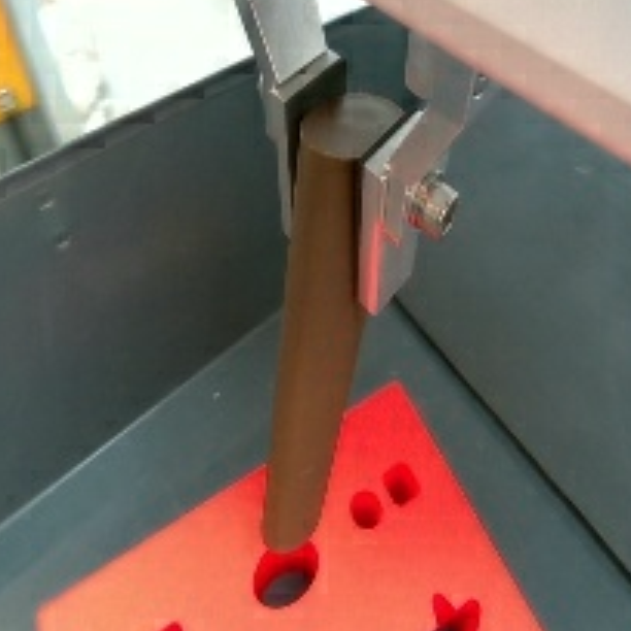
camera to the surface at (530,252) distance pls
It's roughly 0.35 metres from the lens.
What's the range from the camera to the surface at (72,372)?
Maybe 0.31 metres.
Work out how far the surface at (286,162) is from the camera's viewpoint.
I'd say 0.14 metres.
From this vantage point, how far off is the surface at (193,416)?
Looks like 0.36 metres.
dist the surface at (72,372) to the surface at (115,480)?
Straight line: 0.06 metres.
